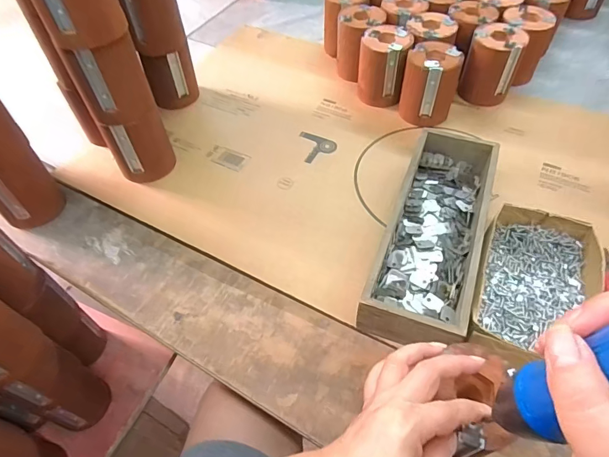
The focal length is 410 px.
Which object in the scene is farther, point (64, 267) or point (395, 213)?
point (64, 267)

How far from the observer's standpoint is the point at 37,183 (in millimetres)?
531

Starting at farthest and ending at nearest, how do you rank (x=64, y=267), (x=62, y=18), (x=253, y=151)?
(x=253, y=151) > (x=64, y=267) > (x=62, y=18)

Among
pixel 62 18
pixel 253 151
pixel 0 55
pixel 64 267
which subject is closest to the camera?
pixel 62 18

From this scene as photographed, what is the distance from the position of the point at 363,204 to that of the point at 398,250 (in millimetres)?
102

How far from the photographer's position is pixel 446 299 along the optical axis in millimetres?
425

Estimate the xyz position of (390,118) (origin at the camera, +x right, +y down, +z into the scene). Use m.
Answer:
(0.140, -0.178, 0.657)

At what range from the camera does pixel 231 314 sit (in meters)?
0.47

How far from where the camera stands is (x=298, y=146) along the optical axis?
62.1 centimetres

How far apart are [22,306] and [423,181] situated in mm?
546

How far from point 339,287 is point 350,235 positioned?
7.2cm

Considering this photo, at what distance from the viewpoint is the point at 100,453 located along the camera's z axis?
1.924ft

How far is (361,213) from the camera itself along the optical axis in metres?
0.53

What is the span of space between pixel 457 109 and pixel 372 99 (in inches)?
5.58

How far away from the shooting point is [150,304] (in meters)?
0.48

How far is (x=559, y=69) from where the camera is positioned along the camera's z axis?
726mm

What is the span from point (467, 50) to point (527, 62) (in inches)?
4.38

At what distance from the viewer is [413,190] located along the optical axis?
535 millimetres

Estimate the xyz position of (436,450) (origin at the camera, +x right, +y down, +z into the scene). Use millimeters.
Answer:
(87, 147, 269)

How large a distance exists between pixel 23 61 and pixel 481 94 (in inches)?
37.23

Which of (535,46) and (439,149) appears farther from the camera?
(535,46)

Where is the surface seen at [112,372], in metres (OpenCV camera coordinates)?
(-0.318, 0.239, 0.673)

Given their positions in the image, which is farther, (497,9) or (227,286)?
(497,9)
